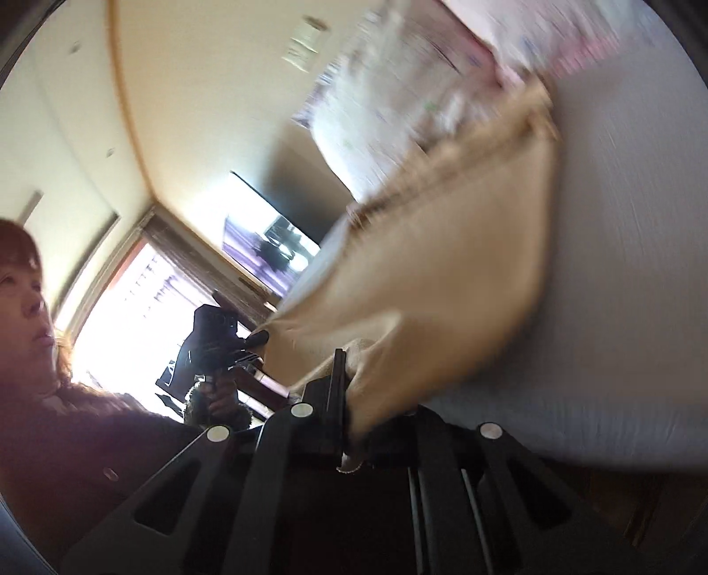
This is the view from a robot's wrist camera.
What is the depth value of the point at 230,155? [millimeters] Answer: 1158 millimeters
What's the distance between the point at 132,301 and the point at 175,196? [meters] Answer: 1.765 meters
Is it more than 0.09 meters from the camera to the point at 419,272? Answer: Yes
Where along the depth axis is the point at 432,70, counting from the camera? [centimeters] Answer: 36.0 centimeters
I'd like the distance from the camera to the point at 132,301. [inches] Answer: 107.5 inches
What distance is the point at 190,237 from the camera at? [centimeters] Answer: 277.0 centimeters
